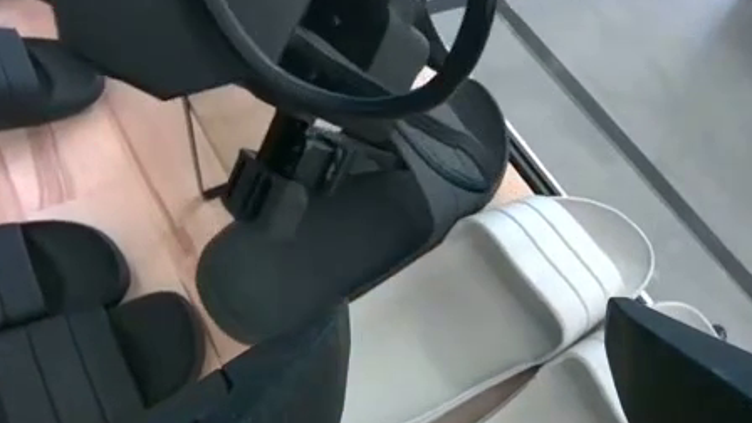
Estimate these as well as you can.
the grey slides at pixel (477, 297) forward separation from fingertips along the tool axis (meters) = 0.21
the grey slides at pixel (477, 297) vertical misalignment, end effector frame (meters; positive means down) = 0.10
